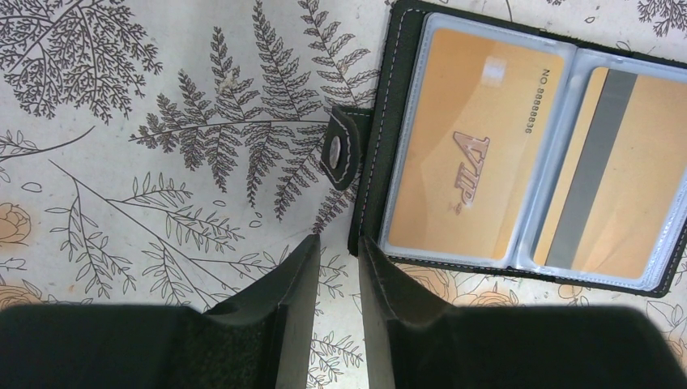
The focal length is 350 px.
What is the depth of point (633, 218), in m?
0.15
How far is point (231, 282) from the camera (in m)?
0.15
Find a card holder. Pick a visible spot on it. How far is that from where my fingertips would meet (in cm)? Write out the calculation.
Where the fingertips would meet: at (340, 242), depth ~ 14.9 cm
Card holder: at (521, 158), depth ~ 14.1 cm
Ahead = object depth - fingertip depth = 14.1 - 14.9 = -0.8 cm
Right of the fingertips ~ 7.4 cm
Down from the fingertips ~ -3.5 cm
Distance = sqrt(ahead**2 + right**2 + down**2) = sqrt((-0.8)**2 + 7.4**2 + (-3.5)**2) = 8.2 cm
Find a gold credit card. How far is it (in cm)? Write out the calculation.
Location: (490, 79)
Opposite edges: (449, 253), (499, 42)
Size in pixels = sqrt((499 - 449)**2 + (253 - 42)**2) = 217 px
True size ~ 8.5 cm
Depth = focal length * true size / size in pixels = 350 * 8.5 / 217 = 13.7 cm
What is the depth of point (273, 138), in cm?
13.9
